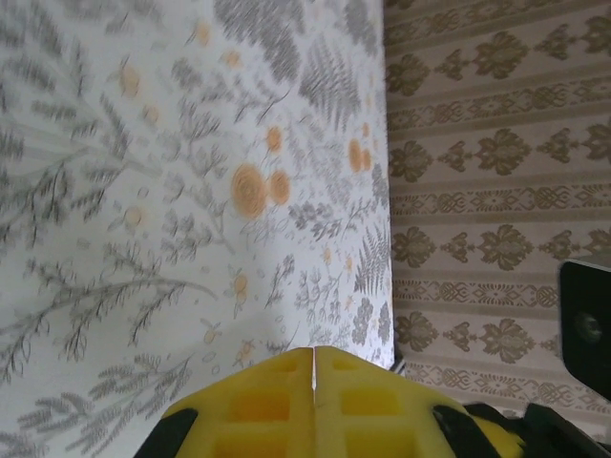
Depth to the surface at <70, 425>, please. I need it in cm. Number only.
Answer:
15.6
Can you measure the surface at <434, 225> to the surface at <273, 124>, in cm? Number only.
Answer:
38.4
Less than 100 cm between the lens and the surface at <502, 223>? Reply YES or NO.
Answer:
YES
